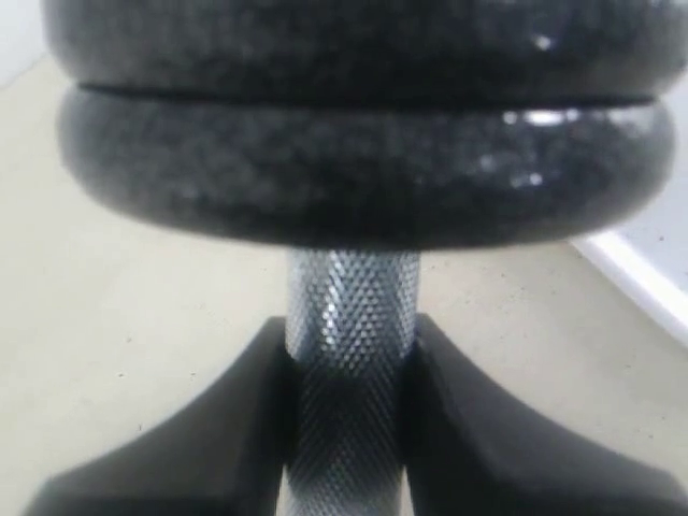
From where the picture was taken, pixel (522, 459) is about 7 centimetres away.
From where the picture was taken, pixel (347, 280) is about 10 centimetres away.
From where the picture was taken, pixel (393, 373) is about 10 centimetres away.
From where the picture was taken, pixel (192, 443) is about 7 centimetres away.
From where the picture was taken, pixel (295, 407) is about 10 centimetres away.
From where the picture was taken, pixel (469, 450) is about 7 centimetres away.
